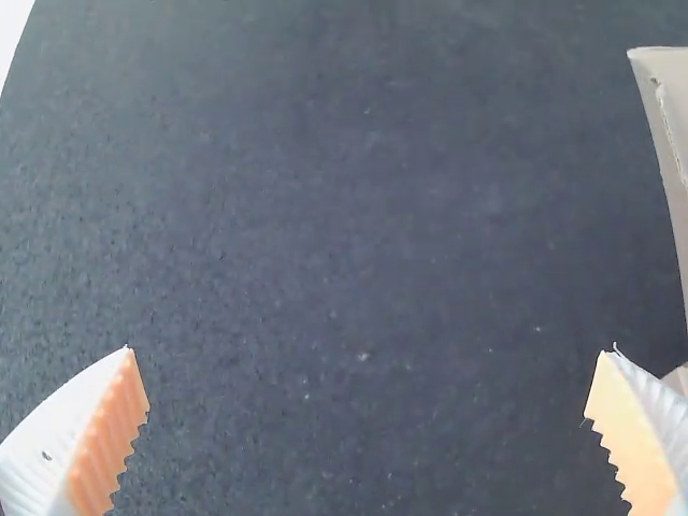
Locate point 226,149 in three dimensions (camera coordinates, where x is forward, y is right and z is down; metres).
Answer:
(0.370, -0.094, -0.077)

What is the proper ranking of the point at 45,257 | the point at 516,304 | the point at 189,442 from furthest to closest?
the point at 45,257 → the point at 516,304 → the point at 189,442

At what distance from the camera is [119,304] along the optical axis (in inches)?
12.84

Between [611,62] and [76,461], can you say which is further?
[611,62]

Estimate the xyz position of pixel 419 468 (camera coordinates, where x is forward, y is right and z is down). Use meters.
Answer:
(0.279, 0.024, 0.099)

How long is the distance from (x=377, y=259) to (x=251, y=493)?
0.479ft

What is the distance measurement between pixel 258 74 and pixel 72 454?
1.168 feet

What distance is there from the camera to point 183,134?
37.9 cm

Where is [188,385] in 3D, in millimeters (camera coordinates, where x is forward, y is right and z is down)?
(303, -99, 63)

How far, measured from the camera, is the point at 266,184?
35.6 cm

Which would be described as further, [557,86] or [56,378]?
[557,86]

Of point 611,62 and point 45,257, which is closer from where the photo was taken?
point 45,257

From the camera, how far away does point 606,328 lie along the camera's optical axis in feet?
1.000

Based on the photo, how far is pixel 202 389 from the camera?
0.302 m

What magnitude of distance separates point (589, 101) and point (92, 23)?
0.437 metres

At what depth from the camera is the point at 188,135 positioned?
37.8 centimetres

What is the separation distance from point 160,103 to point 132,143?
38 mm

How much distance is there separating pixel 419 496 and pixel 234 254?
17.0 centimetres

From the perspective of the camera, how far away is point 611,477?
0.880 ft

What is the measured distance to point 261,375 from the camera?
30.4 cm

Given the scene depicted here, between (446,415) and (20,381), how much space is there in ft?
0.855

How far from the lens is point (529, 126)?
367 mm

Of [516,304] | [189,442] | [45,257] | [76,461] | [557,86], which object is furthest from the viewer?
[557,86]
